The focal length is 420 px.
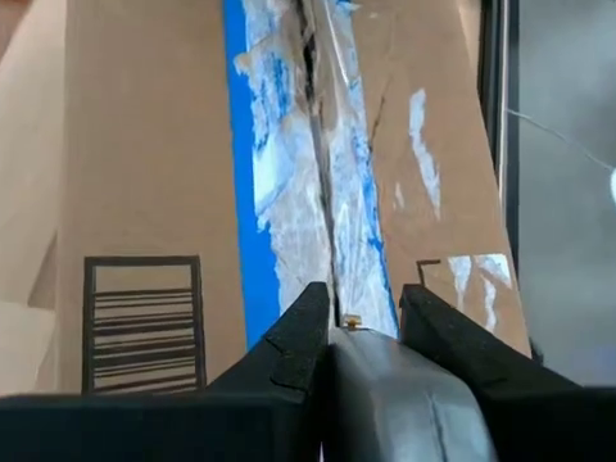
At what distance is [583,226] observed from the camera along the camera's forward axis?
1899 mm

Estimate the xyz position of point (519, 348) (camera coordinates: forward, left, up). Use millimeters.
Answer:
(214, -111, -62)

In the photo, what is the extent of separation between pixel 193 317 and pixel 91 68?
9.5cm

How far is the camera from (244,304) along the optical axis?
0.510ft

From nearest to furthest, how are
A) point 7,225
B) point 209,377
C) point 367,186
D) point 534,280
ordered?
1. point 209,377
2. point 367,186
3. point 7,225
4. point 534,280

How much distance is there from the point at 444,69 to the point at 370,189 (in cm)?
9.1

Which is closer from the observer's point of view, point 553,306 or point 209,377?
point 209,377

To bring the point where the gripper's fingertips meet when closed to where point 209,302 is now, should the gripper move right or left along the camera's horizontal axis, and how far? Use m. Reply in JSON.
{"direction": "left", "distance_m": 0.050}

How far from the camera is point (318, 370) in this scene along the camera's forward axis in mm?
69

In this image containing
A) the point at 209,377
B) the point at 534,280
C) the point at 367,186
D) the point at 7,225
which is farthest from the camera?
the point at 534,280

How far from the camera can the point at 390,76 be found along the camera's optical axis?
0.208 meters

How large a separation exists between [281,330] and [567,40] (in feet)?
8.724

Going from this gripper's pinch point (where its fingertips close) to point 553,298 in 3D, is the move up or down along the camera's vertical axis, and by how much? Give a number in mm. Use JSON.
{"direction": "down", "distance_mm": 268}

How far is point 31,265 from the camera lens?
25.9 cm

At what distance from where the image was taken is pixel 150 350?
0.456ft

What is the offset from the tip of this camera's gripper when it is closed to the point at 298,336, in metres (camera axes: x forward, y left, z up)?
(-0.033, 0.016, 0.000)

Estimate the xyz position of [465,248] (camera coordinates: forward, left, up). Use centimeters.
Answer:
(20.8, -7.9, -0.9)

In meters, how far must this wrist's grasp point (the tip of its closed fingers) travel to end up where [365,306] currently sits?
0.071

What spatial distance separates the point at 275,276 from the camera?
0.530 ft

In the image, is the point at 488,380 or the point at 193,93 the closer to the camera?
the point at 488,380

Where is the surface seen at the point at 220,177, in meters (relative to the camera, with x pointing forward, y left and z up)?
(0.160, 0.033, 0.020)

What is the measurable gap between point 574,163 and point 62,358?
7.569ft

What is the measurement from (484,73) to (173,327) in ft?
1.389

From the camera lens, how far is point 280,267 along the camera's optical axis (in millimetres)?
163

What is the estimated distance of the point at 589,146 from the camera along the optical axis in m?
2.030
